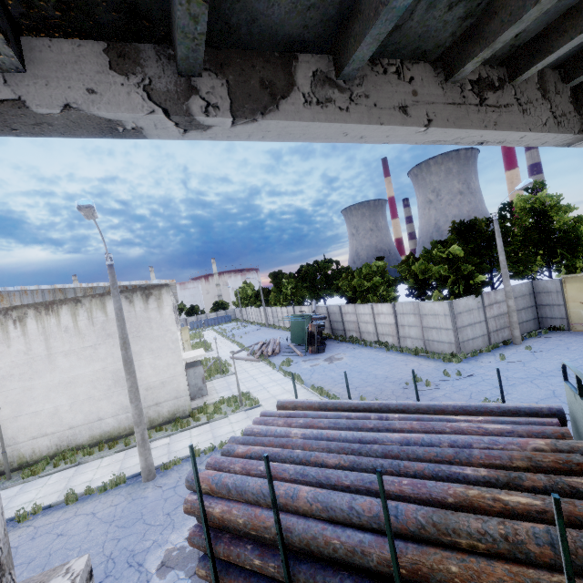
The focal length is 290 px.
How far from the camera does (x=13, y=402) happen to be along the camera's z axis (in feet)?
47.0

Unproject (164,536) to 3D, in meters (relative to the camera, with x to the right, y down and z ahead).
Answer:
(-3.64, 7.04, 8.36)

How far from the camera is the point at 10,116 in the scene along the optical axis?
1.70 meters

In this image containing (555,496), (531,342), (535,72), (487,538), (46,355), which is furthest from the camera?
(531,342)

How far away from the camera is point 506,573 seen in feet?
9.02

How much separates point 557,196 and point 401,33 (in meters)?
30.9

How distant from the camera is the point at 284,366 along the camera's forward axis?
24844 mm

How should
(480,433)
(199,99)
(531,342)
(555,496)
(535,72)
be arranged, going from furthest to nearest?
(531,342) → (480,433) → (535,72) → (555,496) → (199,99)

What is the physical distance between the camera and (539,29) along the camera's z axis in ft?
9.51

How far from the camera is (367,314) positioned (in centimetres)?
2766

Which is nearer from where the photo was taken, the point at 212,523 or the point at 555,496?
the point at 555,496

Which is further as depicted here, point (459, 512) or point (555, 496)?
point (459, 512)

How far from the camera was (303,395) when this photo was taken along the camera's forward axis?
1734cm

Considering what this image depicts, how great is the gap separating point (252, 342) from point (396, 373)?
84.2ft

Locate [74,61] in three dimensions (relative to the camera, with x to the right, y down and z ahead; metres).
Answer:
(-1.31, -1.39, 1.76)

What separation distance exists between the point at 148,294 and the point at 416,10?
17.3m

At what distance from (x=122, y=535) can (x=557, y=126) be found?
13496mm

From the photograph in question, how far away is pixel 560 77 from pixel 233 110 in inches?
168

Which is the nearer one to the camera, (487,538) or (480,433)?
(487,538)

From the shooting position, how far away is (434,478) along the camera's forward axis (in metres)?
3.82

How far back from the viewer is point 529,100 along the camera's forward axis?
11.0 ft

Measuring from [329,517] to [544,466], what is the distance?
2706 millimetres

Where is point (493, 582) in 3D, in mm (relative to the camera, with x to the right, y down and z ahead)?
(1899, 2740, 2744)
